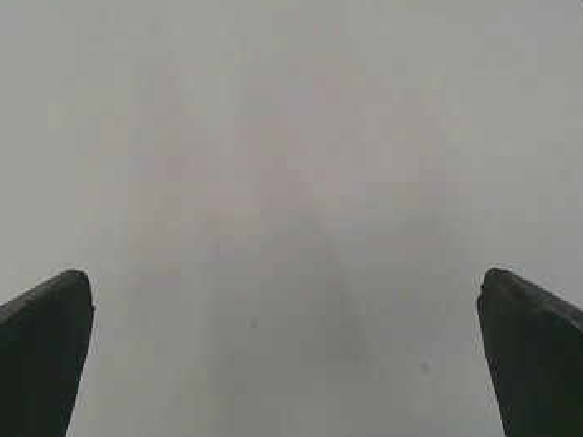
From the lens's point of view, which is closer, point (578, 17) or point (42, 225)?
point (42, 225)

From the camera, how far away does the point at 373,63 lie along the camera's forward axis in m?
0.367

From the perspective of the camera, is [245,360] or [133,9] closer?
[245,360]

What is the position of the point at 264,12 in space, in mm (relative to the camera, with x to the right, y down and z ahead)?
(-17, -129, 401)

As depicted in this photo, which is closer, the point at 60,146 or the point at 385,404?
the point at 385,404

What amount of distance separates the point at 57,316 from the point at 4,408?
0.025 m

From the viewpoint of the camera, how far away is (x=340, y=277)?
28.6 cm

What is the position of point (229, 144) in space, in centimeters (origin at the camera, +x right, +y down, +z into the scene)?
(-3.2, -3.8, 33.6)

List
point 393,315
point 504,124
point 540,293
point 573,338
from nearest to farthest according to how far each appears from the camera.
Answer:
point 573,338, point 540,293, point 393,315, point 504,124

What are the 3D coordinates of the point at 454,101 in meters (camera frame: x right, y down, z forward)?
(0.088, -0.063, 0.347)

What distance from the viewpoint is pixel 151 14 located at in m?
0.405

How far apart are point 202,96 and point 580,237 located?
20.7cm

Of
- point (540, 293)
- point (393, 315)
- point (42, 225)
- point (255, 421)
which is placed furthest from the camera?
point (42, 225)

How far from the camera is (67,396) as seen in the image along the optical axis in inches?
5.17

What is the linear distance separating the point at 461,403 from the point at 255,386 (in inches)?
3.16

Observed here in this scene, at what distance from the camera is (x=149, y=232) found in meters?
0.306

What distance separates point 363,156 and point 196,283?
10.6 cm

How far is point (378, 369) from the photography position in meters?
0.261

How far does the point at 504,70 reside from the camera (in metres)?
0.359

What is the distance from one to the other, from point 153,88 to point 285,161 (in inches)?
3.75

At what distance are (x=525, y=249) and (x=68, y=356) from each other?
219mm

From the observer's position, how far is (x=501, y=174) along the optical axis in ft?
1.036

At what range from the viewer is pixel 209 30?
0.393 m
